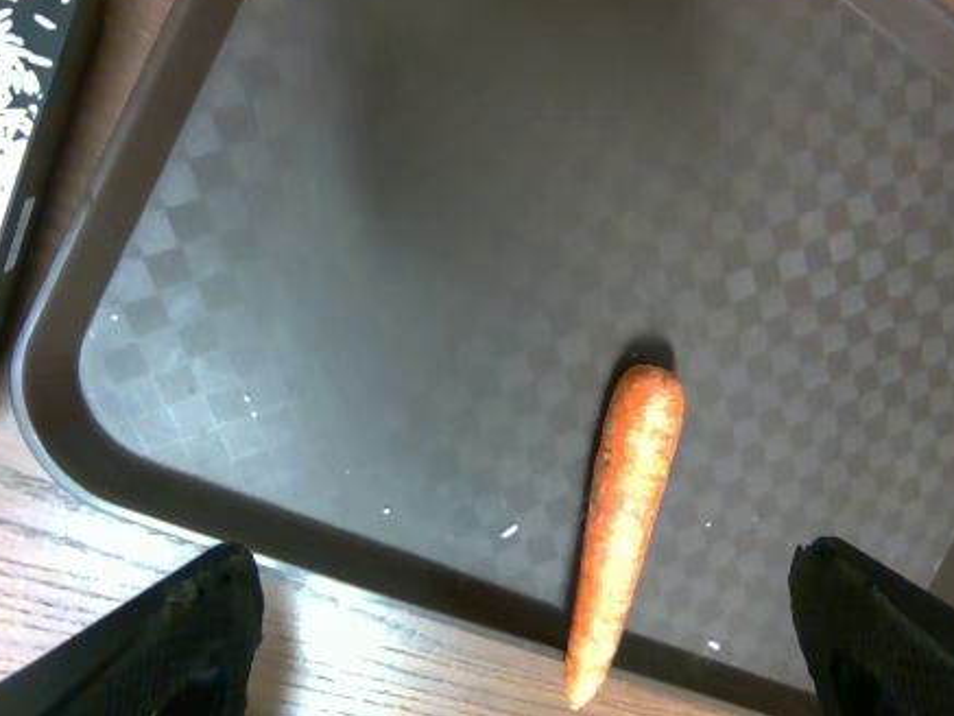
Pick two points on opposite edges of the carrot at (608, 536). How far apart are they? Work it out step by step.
Real span ≈ 2.4 cm
Opposite edges: (586, 532), (648, 544)
Span in the image = sqrt((648 - 586)^2 + (544 - 532)^2) = 63 px
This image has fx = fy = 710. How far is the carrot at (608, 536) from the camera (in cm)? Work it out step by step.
Depth = focal length * real span / span in the image = 710 * 2.4 / 63 = 27.0 cm
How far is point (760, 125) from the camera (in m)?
0.280
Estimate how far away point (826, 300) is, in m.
0.303
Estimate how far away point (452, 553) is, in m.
0.279
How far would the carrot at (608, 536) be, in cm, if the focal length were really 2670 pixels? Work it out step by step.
Depth = focal length * real span / span in the image = 2670 * 2.4 / 63 = 101.7 cm
